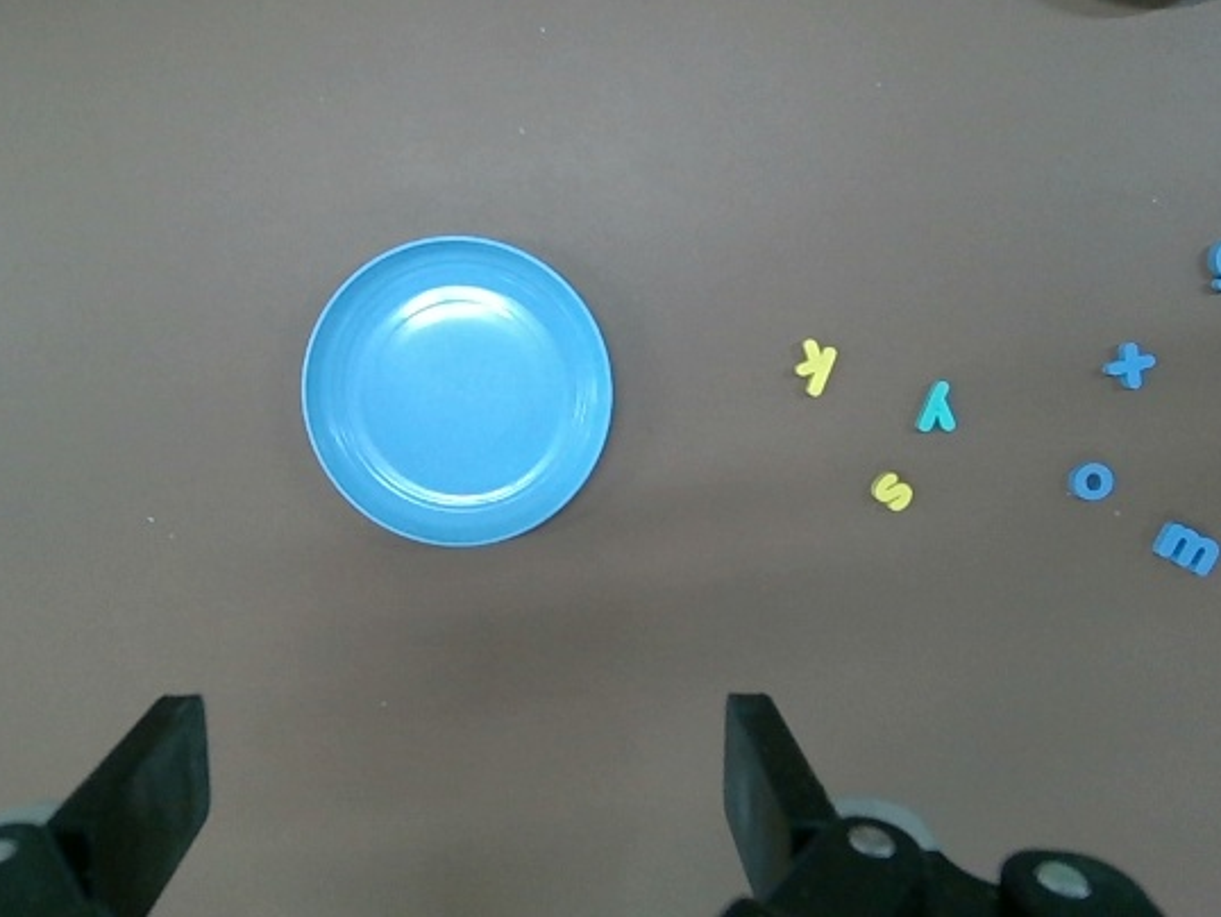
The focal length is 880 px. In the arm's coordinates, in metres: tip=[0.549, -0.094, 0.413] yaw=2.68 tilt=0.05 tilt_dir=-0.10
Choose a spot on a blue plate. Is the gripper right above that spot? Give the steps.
Blue plate: at (455, 393)
Going straight down, the gripper lands at: (536, 411)
Error right in the picture: about -0.053 m
Error up in the picture: about 0.013 m
Picture right, in the arm's axes = (cos(yaw), sin(yaw)) = (cos(2.68), sin(2.68)) = (-0.895, 0.445)
Picture up, in the arm's axes = (-sin(yaw), cos(yaw)) = (-0.445, -0.895)
Move = error right * picture right + error up * picture up = -0.053 * (-0.895, 0.445) + 0.013 * (-0.445, -0.895) = (0.042, -0.035) m
New position = tip + move = (0.549, -0.094) + (0.042, -0.035) = (0.591, -0.129) m
Length of the move = sqrt(0.042^2 + (-0.035)^2) = 0.055 m
Lined up (within 0.02 m)? 0.055 >= 0.02, so no
